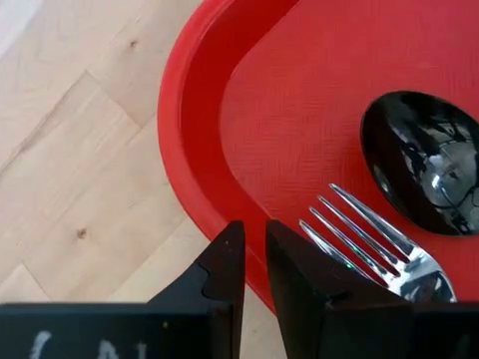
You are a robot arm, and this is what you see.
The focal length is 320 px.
Prompt: Checking alignment with the fork @ column 420, row 284: does the arm go left or right?
A: left B: right
Response: B

